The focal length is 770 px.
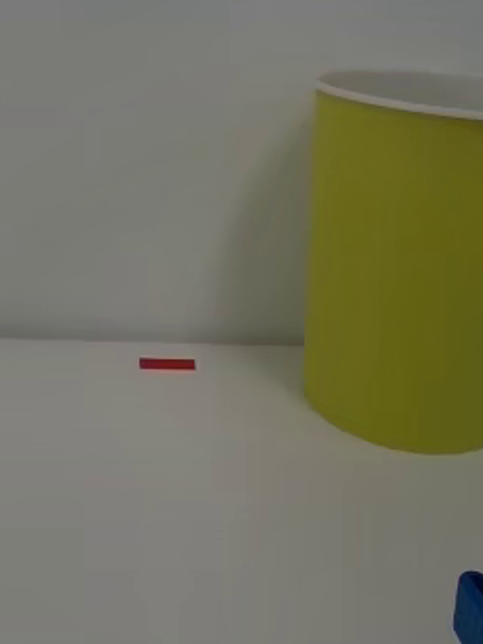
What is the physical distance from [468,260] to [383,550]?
0.174m

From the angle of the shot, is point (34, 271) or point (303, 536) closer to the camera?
point (303, 536)

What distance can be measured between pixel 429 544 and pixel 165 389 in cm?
23.4

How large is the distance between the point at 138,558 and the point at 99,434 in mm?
132

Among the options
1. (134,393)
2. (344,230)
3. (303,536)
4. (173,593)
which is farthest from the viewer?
(134,393)

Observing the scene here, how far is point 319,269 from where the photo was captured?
0.530 meters

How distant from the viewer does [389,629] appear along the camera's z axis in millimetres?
372

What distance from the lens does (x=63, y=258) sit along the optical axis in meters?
0.628

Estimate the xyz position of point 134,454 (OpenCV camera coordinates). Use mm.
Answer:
(-70, 86, 493)

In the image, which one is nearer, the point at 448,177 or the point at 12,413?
the point at 448,177

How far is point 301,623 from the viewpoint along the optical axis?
0.370 meters

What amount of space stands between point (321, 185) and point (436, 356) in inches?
5.16

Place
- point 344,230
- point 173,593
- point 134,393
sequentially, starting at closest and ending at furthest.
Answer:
point 173,593, point 344,230, point 134,393

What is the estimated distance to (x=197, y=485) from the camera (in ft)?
1.531

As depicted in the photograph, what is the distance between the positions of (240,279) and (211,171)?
0.095 m

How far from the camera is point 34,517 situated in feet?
1.380

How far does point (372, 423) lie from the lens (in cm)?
53.0

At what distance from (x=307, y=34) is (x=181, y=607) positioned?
0.423 metres

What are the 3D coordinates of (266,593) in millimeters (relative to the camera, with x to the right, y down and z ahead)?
(13, 139, 386)

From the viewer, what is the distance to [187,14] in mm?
573

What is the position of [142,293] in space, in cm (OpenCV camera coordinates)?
(-8.4, -2.3, 65.0)

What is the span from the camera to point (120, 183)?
611 millimetres
